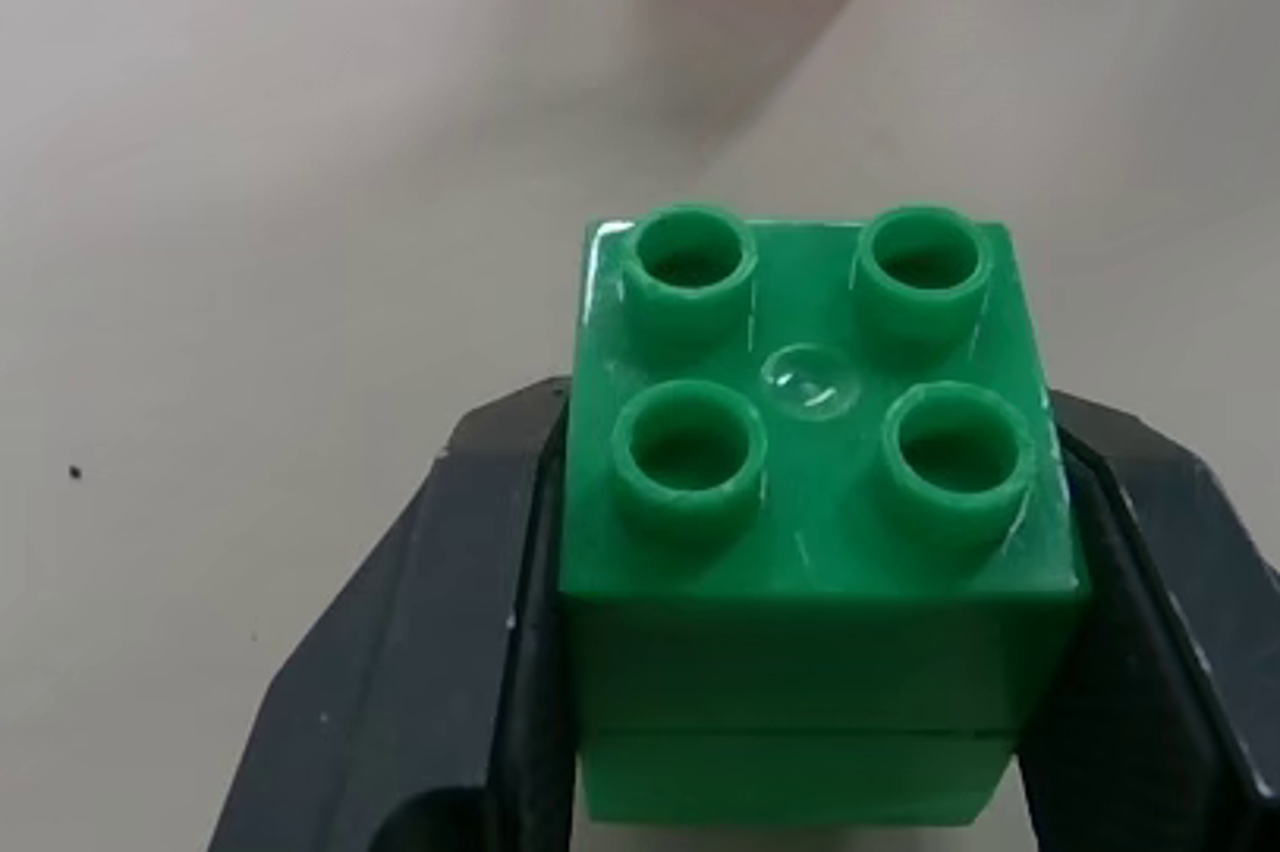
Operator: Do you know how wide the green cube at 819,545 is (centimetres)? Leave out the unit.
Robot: 2.9
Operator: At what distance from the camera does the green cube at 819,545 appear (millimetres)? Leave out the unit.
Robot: 70
